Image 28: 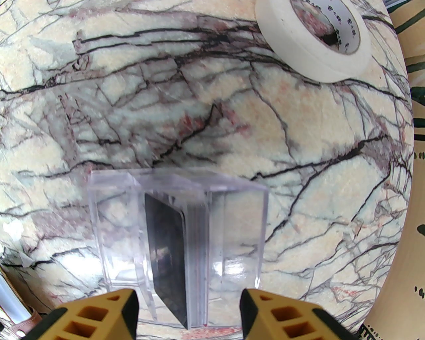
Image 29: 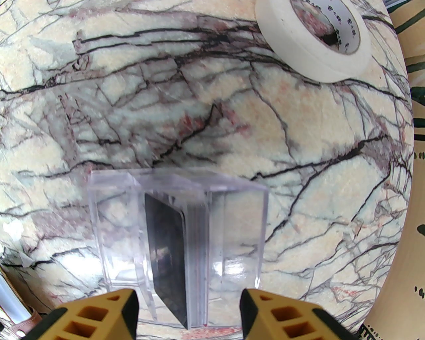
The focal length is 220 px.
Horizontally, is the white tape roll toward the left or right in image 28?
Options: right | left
right

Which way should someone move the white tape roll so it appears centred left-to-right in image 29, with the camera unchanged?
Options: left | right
left

